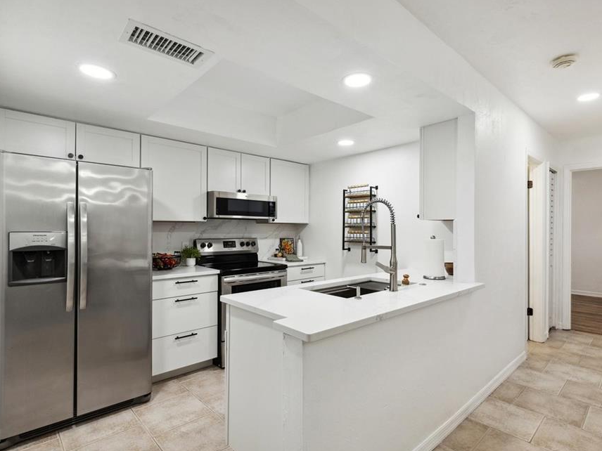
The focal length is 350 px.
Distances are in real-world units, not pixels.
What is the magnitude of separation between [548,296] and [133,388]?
167 inches

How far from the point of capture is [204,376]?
122 inches

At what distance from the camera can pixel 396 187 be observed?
143 inches

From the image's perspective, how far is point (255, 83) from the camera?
2.84 metres

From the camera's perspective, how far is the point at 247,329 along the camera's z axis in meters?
1.77

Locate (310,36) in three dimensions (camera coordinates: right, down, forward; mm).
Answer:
(48, -883, 1628)

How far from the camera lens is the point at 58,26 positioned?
1586mm

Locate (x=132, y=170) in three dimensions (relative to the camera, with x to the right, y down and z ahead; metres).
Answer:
(-1.20, -0.40, 2.58)

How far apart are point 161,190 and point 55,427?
6.30 feet

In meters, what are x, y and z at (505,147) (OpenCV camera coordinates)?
(1.71, -0.65, 2.81)

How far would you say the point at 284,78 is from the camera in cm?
205

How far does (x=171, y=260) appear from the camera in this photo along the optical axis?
10.9 ft

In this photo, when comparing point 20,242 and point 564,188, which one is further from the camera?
point 564,188

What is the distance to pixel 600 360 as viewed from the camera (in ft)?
10.3

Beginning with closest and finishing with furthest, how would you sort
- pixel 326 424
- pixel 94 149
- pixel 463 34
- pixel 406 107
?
pixel 326 424
pixel 463 34
pixel 406 107
pixel 94 149

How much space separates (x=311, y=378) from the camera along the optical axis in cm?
139

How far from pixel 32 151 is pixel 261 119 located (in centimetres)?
188

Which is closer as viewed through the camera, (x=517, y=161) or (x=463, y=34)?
(x=463, y=34)

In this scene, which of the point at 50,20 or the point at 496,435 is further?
the point at 496,435

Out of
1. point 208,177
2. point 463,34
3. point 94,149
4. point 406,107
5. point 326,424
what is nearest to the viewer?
point 326,424

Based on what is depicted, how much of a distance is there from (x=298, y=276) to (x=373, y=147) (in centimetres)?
166

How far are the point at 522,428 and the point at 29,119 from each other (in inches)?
156

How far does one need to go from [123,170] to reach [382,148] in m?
2.50
